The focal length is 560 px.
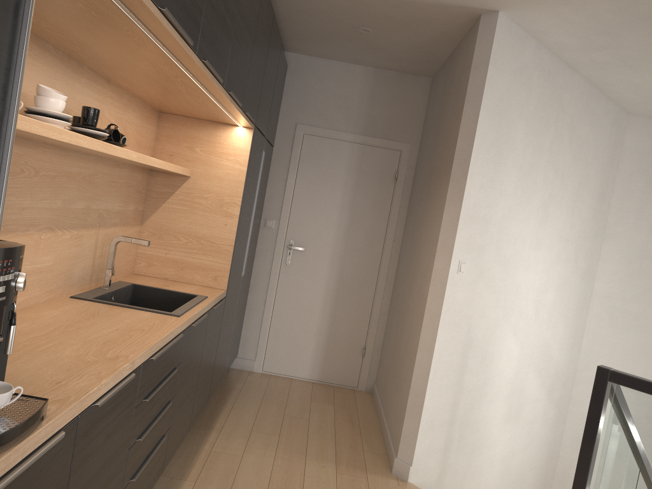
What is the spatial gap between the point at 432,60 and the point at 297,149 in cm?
129

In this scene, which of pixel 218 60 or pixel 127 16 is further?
pixel 218 60

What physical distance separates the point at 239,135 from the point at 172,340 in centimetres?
159

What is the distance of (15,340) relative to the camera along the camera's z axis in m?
1.85

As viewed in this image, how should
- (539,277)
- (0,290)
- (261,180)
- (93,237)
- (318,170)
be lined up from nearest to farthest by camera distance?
(0,290), (93,237), (539,277), (261,180), (318,170)

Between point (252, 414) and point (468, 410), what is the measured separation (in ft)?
4.71

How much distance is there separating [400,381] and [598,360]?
7.19 ft

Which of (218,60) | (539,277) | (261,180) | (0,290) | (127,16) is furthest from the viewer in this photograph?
(261,180)

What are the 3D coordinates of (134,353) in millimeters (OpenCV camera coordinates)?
(-654, 373, 1930)

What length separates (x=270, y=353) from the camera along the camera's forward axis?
15.8 feet

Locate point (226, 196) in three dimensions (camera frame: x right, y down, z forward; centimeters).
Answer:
(-62, -30, 353)

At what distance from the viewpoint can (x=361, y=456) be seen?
3.48 m

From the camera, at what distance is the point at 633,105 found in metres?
4.44

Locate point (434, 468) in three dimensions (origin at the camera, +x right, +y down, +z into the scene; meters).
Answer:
(0.66, 1.36, 3.42)

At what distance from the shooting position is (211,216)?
354cm

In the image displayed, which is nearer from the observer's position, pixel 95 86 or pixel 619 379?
pixel 619 379

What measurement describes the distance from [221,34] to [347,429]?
2.73m

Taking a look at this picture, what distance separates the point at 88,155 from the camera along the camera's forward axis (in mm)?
2612

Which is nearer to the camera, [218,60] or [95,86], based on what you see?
[218,60]

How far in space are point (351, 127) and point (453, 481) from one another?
280 cm

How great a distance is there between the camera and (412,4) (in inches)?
127

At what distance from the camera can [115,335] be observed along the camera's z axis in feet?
6.93

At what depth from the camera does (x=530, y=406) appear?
4267 mm
